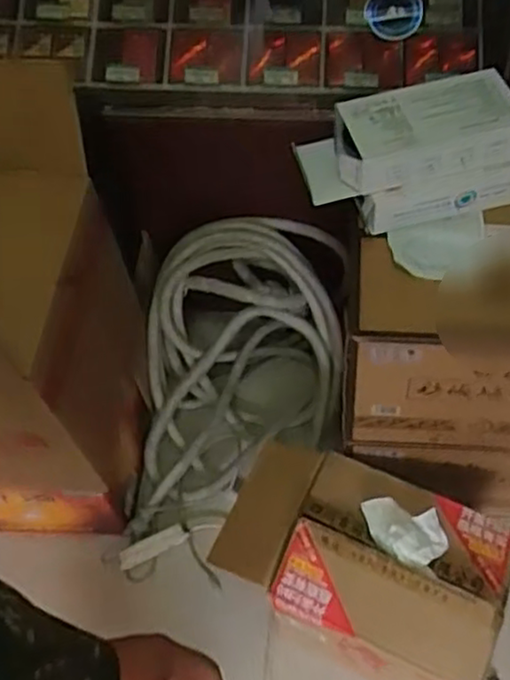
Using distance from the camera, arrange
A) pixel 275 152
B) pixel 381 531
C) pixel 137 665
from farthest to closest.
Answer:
pixel 275 152 → pixel 381 531 → pixel 137 665

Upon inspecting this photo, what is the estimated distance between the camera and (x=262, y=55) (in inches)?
42.83

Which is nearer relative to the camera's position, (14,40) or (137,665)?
(137,665)

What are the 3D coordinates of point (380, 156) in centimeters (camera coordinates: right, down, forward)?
(15.2, -22.4, 83.7)

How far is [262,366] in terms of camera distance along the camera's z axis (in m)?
1.509

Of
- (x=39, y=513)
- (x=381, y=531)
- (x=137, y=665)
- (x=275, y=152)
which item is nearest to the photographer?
(x=137, y=665)

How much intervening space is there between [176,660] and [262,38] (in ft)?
2.985

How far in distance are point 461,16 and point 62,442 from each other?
2.897 ft

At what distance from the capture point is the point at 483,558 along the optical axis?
1.011 m

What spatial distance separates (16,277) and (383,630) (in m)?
0.706

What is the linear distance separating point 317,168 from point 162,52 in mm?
374

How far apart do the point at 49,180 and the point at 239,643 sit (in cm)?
82.0

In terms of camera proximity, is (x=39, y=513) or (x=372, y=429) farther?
(x=39, y=513)

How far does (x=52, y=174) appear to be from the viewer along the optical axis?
985mm

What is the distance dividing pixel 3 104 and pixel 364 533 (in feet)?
2.521

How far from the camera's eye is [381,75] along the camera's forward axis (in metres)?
1.045

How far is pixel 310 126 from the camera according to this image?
1.101 metres

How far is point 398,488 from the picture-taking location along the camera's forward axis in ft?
3.458

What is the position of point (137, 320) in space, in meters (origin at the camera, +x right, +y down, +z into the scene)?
(-0.212, -0.037, 1.302)

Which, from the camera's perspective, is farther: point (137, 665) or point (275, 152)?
point (275, 152)

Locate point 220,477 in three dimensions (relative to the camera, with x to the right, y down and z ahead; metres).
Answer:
(-0.063, 0.259, 1.383)

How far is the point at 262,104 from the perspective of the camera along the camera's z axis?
1.105 metres

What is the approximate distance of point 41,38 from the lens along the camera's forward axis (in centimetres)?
110.9
